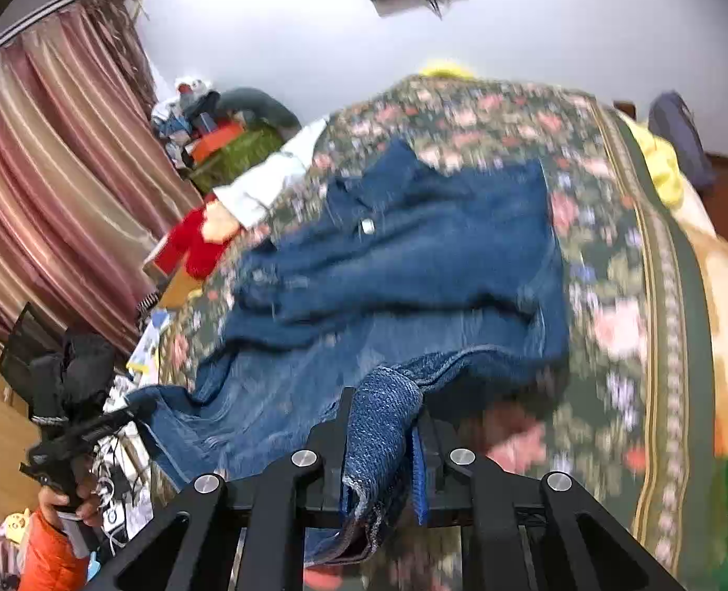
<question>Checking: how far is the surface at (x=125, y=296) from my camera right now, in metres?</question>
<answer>1.422 metres.</answer>
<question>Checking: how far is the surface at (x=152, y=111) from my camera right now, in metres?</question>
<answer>1.477 metres.</answer>
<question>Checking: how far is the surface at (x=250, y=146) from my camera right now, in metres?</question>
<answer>1.553 metres.</answer>
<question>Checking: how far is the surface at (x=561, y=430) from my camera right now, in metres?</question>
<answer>0.163 metres.</answer>
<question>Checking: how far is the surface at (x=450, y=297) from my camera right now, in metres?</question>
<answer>0.279 metres.</answer>
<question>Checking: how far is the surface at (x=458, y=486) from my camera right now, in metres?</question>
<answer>0.068 metres.</answer>
